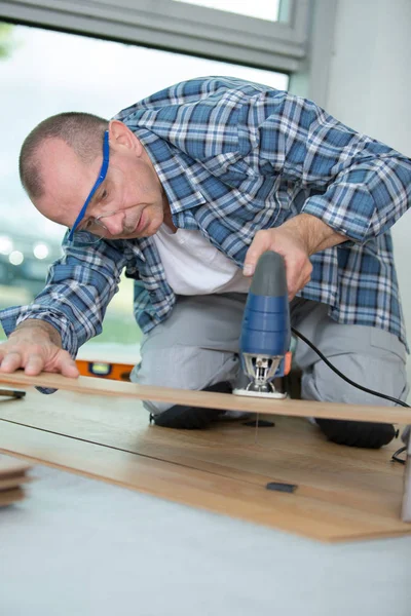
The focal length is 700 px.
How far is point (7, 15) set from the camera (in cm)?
300

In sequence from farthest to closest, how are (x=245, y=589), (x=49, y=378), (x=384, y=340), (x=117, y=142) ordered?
1. (x=384, y=340)
2. (x=117, y=142)
3. (x=49, y=378)
4. (x=245, y=589)

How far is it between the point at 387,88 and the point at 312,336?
1397 millimetres

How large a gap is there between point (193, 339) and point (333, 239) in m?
0.76

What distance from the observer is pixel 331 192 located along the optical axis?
1.63 metres

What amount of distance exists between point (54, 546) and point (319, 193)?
1.33 meters

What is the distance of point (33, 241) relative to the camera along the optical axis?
335 cm

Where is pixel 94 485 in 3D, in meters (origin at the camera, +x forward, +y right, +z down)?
(1.30, -0.21, 0.33)

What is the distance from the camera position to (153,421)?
2260 mm

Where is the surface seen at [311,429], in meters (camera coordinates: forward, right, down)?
(2.31, 0.35, 0.40)

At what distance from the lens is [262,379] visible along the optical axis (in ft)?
4.69

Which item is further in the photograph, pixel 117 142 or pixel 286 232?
pixel 117 142

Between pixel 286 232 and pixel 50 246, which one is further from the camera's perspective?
pixel 50 246

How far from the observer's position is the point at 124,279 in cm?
351

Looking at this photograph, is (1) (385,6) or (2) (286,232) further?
(1) (385,6)

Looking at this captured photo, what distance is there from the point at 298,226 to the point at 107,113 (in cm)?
204

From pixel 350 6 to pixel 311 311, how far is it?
1.68m

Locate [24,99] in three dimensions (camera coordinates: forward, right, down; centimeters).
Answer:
(323, -83, -96)

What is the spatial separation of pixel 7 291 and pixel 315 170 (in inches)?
78.5

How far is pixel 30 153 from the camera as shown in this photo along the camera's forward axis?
1717mm

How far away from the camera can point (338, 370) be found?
2.13 meters

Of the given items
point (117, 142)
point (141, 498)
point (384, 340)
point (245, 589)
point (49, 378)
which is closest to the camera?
point (245, 589)

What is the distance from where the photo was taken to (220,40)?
10.5ft
